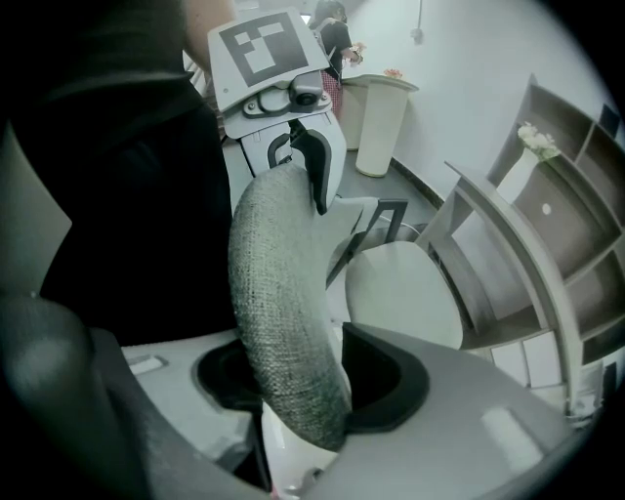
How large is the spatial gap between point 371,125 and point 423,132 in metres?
0.457

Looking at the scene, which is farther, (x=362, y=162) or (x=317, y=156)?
(x=362, y=162)

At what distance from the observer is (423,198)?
100.1cm

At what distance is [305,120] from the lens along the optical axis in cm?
12.0

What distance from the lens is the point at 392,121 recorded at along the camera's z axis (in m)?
0.790

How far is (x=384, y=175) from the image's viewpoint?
1.177m

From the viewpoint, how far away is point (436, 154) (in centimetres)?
80.6

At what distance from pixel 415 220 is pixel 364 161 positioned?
2.121 feet

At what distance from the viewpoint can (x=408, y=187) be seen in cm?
108.2

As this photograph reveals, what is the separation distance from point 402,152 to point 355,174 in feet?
1.814

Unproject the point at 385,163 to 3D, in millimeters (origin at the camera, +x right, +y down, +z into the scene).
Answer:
(611, -722, 1072)

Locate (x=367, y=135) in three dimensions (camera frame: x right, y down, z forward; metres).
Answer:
(0.428, -0.889, 0.946)

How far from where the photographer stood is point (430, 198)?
968 mm

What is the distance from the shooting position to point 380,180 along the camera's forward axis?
1132 mm

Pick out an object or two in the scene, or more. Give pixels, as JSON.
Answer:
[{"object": "desk", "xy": [507, 255]}]

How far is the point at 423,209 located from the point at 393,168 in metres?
0.633

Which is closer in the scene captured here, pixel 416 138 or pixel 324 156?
pixel 324 156

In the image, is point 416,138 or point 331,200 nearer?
point 331,200
